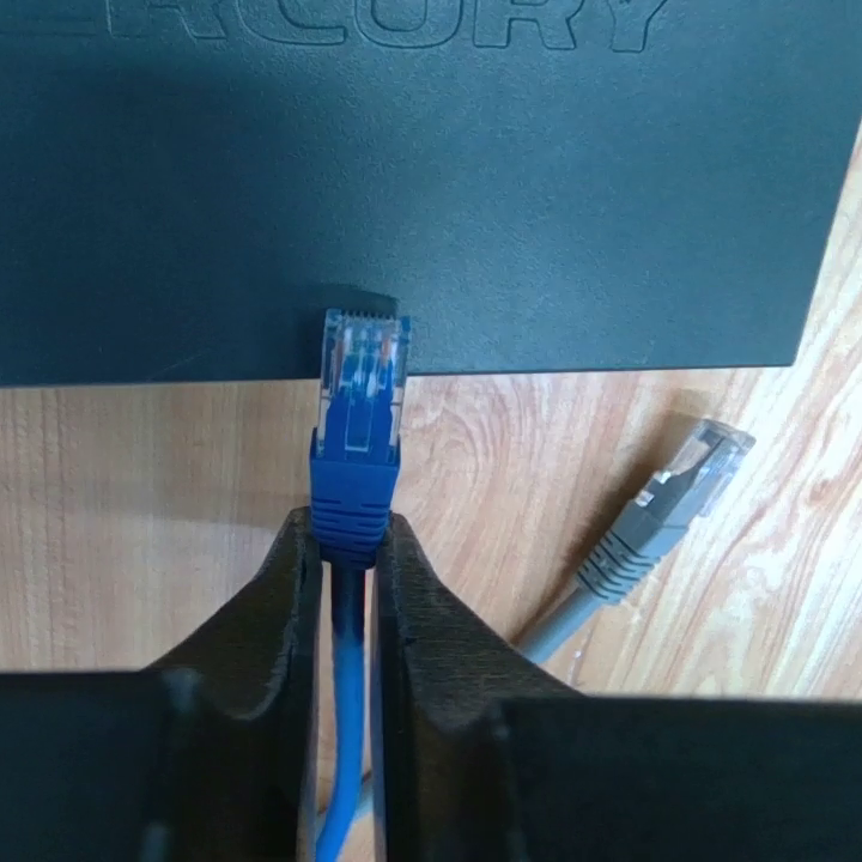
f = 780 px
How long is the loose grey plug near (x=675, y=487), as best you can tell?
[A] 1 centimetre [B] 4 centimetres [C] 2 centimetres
B
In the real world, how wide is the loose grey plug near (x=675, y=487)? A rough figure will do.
1 centimetre
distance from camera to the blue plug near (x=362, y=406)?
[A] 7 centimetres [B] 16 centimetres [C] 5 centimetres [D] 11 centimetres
D
